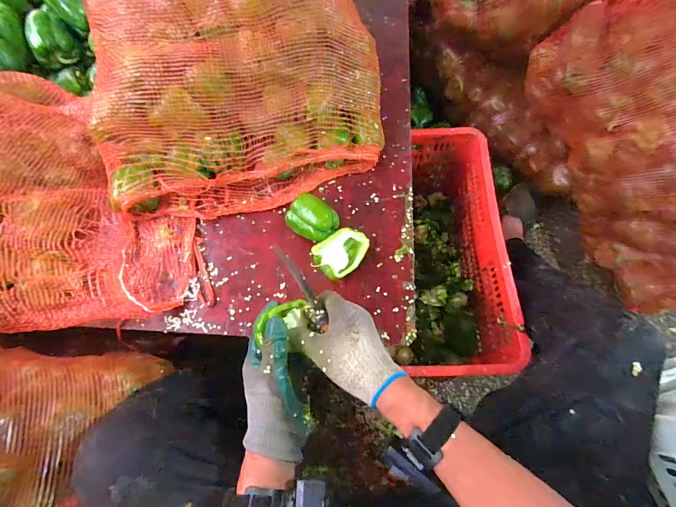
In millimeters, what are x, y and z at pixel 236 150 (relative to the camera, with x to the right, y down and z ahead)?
(-176, -179, 593)

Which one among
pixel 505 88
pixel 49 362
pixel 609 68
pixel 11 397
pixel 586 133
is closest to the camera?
pixel 11 397

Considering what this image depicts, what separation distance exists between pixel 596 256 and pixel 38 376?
1.157 m

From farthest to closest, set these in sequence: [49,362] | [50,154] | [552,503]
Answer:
[50,154] > [49,362] > [552,503]

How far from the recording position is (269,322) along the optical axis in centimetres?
42.5

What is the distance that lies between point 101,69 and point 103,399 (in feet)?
1.676

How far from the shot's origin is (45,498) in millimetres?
418

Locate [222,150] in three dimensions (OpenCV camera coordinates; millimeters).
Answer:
(-200, -178, 590)

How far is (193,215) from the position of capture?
23.98 inches

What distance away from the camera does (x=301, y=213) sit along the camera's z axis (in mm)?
549

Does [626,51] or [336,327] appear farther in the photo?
[626,51]

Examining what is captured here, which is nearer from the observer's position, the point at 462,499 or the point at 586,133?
the point at 462,499

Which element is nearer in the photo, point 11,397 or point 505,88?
point 11,397

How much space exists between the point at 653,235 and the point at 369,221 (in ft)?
2.084

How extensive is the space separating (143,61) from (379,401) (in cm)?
60.0

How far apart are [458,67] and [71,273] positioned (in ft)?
3.246

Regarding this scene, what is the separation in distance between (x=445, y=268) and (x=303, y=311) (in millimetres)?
464

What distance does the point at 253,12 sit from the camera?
537mm

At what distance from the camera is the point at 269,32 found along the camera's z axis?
542 millimetres

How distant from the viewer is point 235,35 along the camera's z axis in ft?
1.772

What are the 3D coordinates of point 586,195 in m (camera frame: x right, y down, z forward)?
(0.598, -0.140, 0.819)

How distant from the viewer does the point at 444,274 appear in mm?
817

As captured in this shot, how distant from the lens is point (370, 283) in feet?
1.845
